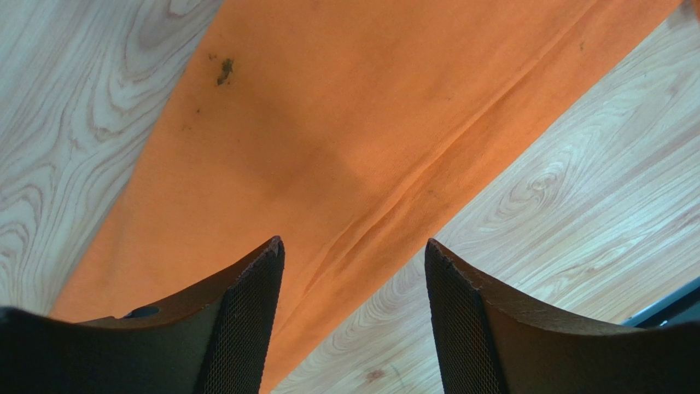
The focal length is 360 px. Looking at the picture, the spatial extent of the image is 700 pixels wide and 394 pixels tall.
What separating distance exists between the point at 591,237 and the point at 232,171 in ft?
0.78

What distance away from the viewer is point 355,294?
0.783 feet

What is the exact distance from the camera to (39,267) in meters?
0.22

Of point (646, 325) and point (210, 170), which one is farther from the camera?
point (646, 325)

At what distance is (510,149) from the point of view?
196mm

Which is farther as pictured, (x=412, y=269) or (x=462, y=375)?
(x=412, y=269)

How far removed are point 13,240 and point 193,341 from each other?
225 millimetres

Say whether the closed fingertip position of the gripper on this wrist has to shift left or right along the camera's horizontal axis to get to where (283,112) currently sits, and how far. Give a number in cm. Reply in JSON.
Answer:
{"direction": "left", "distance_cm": 3.5}

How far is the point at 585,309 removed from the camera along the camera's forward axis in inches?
10.93

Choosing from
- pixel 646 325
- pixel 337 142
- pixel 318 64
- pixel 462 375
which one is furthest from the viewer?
pixel 646 325

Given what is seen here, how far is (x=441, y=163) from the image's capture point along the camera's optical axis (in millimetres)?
199

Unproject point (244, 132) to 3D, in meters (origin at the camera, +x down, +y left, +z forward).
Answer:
(-0.034, 0.056, 0.179)

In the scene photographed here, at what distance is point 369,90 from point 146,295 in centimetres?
18.3

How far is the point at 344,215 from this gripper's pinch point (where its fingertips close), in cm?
6.1

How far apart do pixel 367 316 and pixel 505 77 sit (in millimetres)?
182

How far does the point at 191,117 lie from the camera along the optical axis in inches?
6.71

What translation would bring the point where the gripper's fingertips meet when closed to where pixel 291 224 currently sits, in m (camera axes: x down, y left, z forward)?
(-0.005, 0.037, 0.060)

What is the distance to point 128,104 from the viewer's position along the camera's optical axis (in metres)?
0.18

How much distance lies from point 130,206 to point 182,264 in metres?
0.05

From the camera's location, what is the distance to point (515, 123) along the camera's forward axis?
0.19 m

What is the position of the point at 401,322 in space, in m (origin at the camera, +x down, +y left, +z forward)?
(0.092, -0.035, 0.268)

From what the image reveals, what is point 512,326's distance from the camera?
0.214ft

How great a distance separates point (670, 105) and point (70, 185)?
0.34 metres

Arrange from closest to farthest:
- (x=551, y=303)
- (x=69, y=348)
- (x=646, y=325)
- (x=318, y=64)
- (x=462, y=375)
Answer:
1. (x=69, y=348)
2. (x=462, y=375)
3. (x=318, y=64)
4. (x=551, y=303)
5. (x=646, y=325)

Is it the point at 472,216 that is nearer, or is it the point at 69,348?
the point at 69,348

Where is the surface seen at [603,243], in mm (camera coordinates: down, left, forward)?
(30, -174, 246)

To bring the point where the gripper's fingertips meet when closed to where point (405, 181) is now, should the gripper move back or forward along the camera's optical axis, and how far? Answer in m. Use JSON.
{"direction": "forward", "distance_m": 0.052}
